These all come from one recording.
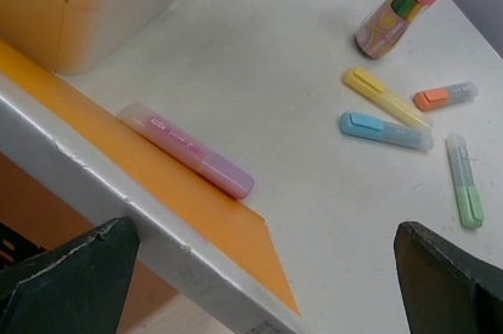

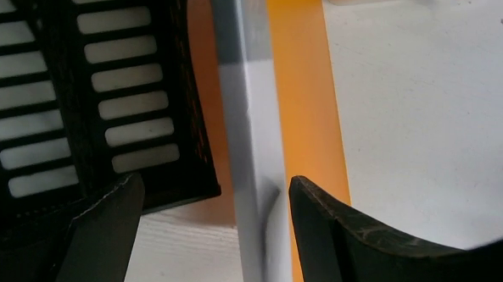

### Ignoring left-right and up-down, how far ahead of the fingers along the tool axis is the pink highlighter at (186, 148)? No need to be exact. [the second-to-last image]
18 cm forward.

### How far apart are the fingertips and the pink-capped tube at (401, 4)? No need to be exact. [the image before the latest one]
44 cm from the fingertips.

